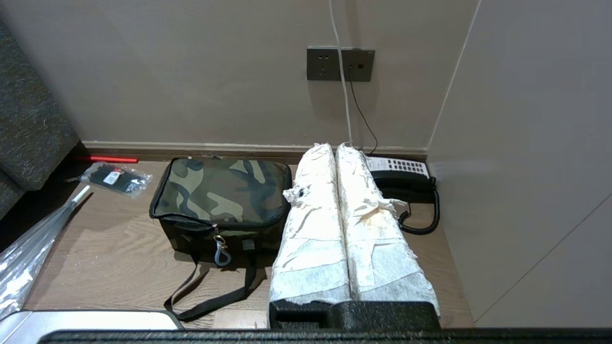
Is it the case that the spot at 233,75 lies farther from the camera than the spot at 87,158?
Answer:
No.
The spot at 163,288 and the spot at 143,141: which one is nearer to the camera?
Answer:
The spot at 163,288.
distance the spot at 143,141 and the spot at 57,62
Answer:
Approximately 31.1 cm.
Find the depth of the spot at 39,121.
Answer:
Approximately 84.8 cm.
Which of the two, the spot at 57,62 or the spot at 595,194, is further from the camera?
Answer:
The spot at 57,62.
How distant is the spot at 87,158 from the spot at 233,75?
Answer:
Approximately 64.5 cm.
